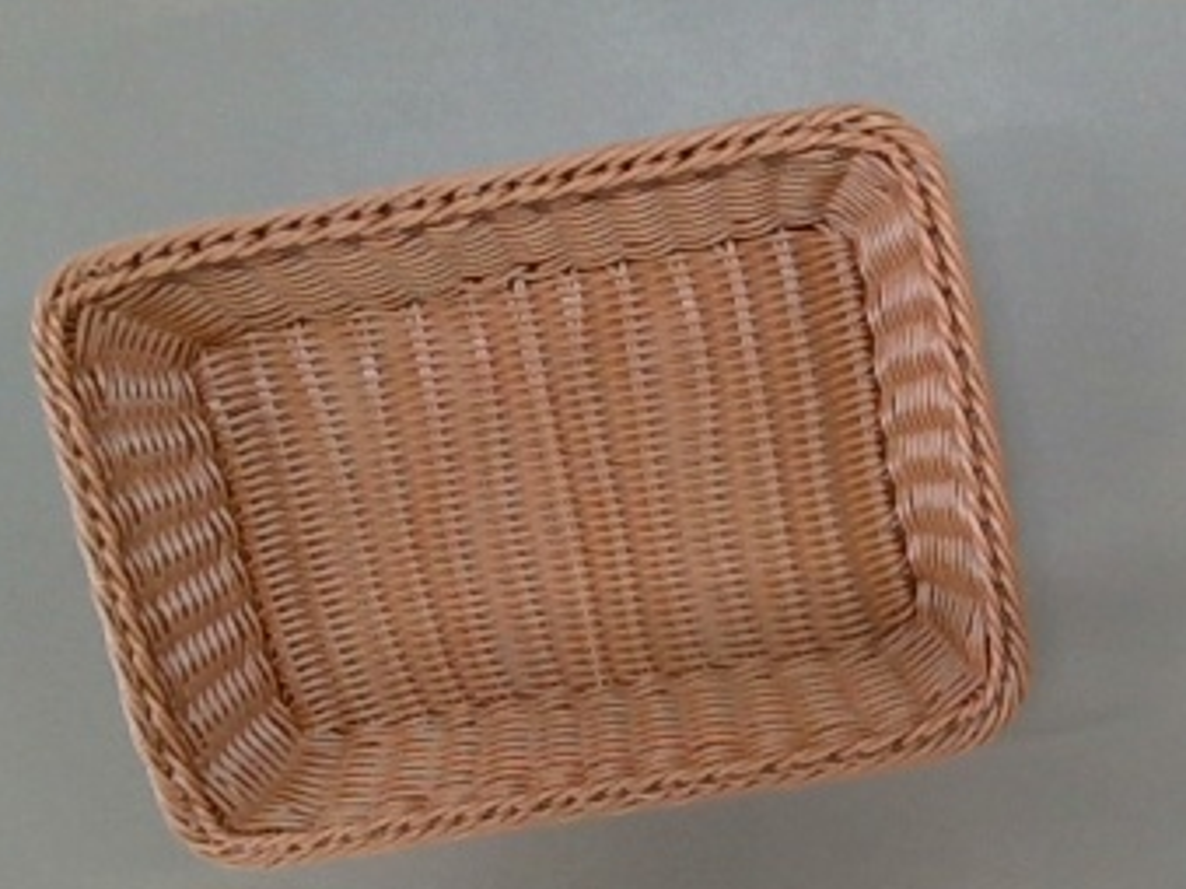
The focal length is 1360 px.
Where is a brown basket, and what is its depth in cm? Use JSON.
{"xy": [558, 488], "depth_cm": 56.5}
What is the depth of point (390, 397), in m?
0.559
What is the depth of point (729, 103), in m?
0.541
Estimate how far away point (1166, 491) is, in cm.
56.3
